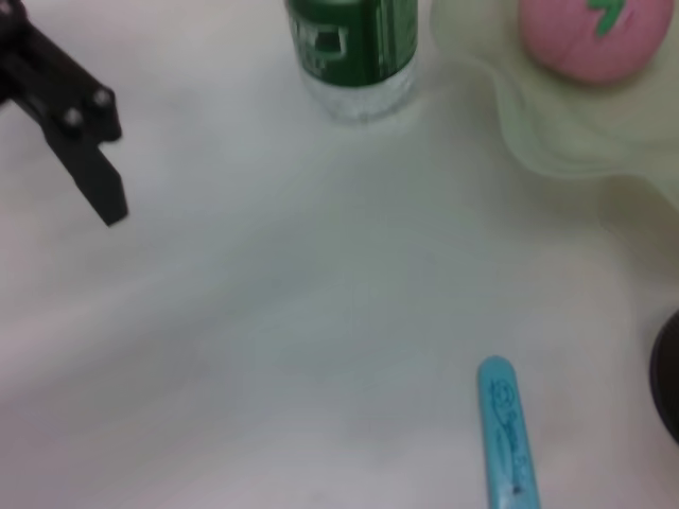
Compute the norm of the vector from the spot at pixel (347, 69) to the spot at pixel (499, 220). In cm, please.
The distance from the spot at pixel (347, 69) to the spot at pixel (499, 220) is 9.6 cm.
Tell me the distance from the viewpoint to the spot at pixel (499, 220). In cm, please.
From the lens, the spot at pixel (499, 220) is about 29.2 cm away.
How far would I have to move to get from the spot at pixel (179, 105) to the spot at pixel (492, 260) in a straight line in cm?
As the crow flies, the spot at pixel (179, 105) to the spot at pixel (492, 260) is 18.0 cm.
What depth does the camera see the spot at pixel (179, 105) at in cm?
Measured from the camera, the spot at pixel (179, 105) is 33.8 cm away.
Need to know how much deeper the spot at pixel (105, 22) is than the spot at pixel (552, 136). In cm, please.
Compared with the spot at pixel (552, 136), the spot at pixel (105, 22) is farther from the lens by 6.5 cm.
